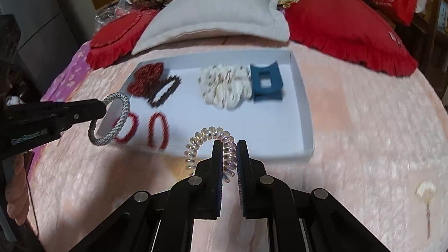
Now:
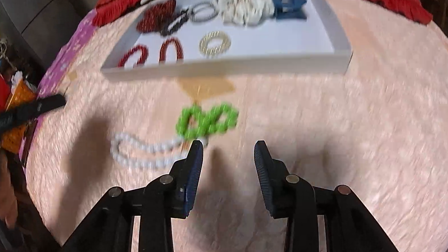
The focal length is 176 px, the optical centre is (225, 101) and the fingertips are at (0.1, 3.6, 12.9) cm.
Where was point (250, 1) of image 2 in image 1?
[229, 84]
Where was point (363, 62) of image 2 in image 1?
[328, 147]
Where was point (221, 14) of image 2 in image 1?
[203, 95]
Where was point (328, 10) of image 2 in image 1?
[303, 93]
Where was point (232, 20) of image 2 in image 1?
[212, 102]
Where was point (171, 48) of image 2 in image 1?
[158, 124]
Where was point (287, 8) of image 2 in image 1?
[264, 91]
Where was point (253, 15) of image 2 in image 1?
[231, 101]
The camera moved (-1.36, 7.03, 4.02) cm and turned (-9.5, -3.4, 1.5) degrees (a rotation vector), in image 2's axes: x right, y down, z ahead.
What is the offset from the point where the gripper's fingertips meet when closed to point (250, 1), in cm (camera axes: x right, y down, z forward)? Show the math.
Same point in image 1: (229, 84)
Lens distortion: too large to triangulate
Depth: about 21.2 cm
Right of the camera: about 3.4 cm
Down from the camera: about -13.8 cm
From the fingertips = (right, down, depth) - fingertips = (3.4, -13.8, 21.2) - (0.1, 3.6, 12.9) = (3.3, -17.4, 8.3) cm
If I closed now, would that point be between the fingertips? no
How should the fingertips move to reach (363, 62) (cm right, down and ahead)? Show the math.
Same point in image 1: (328, 147)
Lens distortion: too large to triangulate
Depth: about 15.9 cm
Right of the camera: about 16.5 cm
Down from the camera: about -4.7 cm
From the fingertips = (right, down, depth) - fingertips = (16.5, -4.7, 15.9) - (0.1, 3.6, 12.9) = (16.4, -8.3, 3.0) cm
If I closed now, would that point be between the fingertips? no
